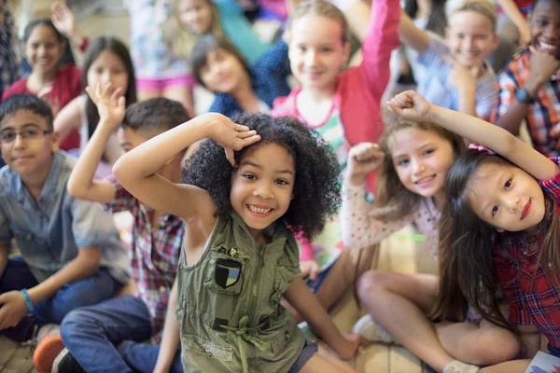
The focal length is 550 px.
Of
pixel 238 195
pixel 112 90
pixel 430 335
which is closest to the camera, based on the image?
pixel 238 195

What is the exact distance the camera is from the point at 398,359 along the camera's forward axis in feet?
4.47

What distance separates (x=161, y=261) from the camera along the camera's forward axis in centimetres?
139

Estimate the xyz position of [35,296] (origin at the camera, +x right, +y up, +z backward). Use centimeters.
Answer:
(-63, -28, -141)

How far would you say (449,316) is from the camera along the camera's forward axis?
4.56 feet

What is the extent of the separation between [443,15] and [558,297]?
1413 millimetres

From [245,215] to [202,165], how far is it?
0.46ft

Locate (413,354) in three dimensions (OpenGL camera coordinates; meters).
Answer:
(0.33, -0.42, -1.37)

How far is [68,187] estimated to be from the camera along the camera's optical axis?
4.19ft

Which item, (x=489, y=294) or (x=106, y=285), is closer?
(x=489, y=294)

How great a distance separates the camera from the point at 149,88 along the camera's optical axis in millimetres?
2422

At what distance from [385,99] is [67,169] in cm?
131

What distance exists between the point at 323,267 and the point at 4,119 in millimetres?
938

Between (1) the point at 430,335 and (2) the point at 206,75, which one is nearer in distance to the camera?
(1) the point at 430,335

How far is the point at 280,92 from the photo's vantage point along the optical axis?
2105 millimetres

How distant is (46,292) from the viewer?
1.42m

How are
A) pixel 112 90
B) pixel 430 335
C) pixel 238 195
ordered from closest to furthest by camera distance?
pixel 238 195 → pixel 430 335 → pixel 112 90

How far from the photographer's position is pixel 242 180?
1.10 m

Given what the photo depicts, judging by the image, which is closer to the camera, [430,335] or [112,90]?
[430,335]

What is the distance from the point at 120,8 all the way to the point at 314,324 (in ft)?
11.1

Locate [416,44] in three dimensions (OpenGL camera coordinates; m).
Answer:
(0.49, 0.51, -1.95)

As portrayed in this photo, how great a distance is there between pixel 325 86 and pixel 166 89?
0.95 meters

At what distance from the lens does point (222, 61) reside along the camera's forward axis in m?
2.04
